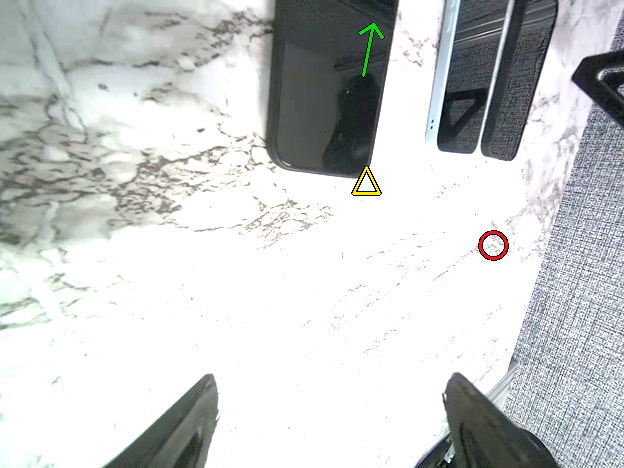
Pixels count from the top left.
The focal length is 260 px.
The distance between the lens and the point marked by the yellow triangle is 19.3 cm.
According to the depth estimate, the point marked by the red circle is 34.9 cm from the camera.
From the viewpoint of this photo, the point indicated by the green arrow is 15.2 cm away.
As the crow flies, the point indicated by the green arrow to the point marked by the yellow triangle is 8.7 cm.
